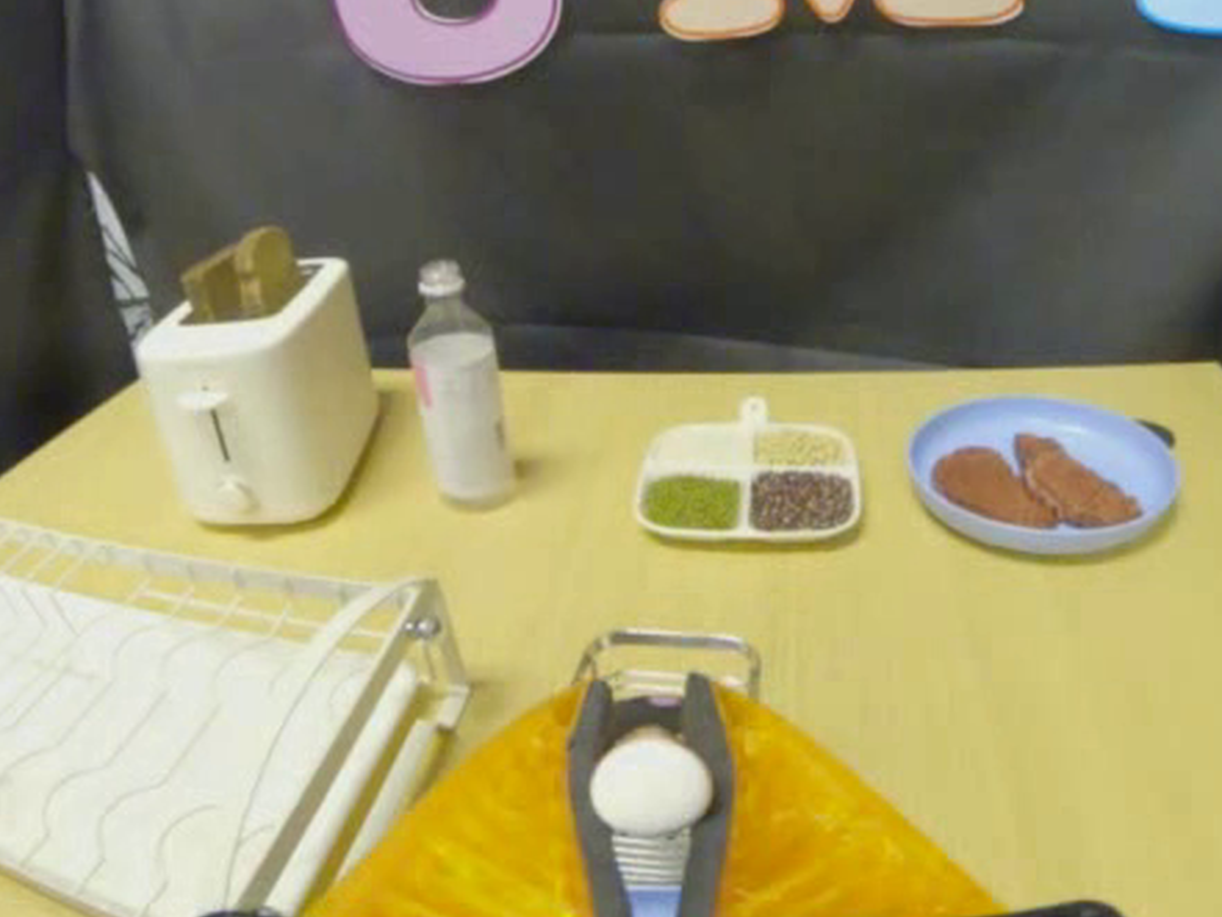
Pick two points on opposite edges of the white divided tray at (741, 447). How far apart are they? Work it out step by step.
True size ~ 15.7 cm
Opposite edges: (641, 469), (857, 469)
Size in pixels = 857 - 641 = 216 px
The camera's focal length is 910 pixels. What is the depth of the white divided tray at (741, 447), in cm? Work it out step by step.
Depth = focal length * true size / size in pixels = 910 * 15.7 / 216 = 66.1 cm
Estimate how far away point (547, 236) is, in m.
0.93
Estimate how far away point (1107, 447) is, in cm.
62.1
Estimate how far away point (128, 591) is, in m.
0.53
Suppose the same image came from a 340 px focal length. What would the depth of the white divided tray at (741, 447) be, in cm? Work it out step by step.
Depth = focal length * true size / size in pixels = 340 * 15.7 / 216 = 24.7 cm
